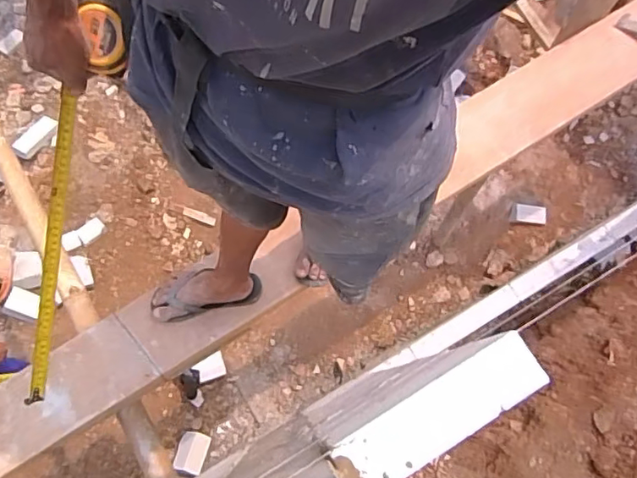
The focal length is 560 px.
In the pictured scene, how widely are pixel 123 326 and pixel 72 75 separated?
2.383ft

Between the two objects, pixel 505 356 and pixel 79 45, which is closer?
pixel 79 45

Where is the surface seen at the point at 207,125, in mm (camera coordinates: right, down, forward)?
(-94, -96, 470)

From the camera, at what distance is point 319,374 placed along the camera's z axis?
2748mm

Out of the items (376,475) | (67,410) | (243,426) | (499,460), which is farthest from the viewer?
(243,426)

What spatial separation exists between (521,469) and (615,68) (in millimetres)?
1639

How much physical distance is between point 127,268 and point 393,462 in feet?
7.319

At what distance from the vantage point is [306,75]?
1.157 feet

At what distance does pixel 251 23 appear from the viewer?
0.325 m

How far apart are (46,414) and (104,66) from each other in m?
0.826

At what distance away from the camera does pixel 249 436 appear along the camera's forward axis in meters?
2.660

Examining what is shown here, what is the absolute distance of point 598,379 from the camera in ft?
7.924

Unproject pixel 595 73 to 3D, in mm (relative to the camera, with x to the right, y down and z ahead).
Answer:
(658, -395, 1375)

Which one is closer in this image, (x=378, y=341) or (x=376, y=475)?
(x=376, y=475)

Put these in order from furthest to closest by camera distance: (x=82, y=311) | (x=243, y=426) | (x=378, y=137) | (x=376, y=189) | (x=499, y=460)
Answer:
(x=243, y=426) > (x=499, y=460) > (x=82, y=311) > (x=376, y=189) > (x=378, y=137)

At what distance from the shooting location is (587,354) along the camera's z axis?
2.522 meters

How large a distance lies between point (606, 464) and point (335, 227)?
2.162 meters

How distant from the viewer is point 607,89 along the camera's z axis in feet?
4.481

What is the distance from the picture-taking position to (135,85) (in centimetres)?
53.4

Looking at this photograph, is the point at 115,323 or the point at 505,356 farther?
the point at 115,323

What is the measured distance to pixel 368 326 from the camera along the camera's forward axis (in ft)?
9.194

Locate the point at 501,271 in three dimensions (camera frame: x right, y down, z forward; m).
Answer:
(0.891, 0.157, 2.801)

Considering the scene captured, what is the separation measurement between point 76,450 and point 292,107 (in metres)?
2.642
